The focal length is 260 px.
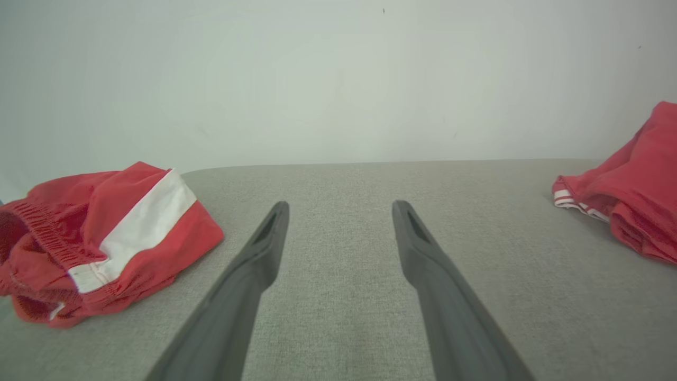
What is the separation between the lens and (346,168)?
42.3 centimetres

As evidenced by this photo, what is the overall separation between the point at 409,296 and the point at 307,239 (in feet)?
0.382

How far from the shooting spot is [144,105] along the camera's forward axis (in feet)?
1.865

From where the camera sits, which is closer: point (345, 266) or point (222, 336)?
point (222, 336)

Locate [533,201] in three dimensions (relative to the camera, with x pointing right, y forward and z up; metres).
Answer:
(0.250, 0.322, 0.001)

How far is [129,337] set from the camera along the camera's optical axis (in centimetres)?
19.9

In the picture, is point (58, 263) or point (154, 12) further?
point (154, 12)

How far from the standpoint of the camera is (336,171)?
413 mm

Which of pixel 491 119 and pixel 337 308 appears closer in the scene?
pixel 337 308

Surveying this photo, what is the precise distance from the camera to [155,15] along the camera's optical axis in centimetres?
48.3

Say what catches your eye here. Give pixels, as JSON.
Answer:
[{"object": "garment", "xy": [634, 196]}]

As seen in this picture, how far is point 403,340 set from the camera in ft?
0.617

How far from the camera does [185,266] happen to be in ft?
0.784

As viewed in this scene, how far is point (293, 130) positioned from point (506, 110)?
487mm

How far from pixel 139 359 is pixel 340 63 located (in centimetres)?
55.0

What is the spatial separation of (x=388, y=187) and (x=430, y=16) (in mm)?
377

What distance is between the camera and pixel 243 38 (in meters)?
0.505

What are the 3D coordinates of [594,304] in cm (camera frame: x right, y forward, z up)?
(21.1, 20.1, -8.4)
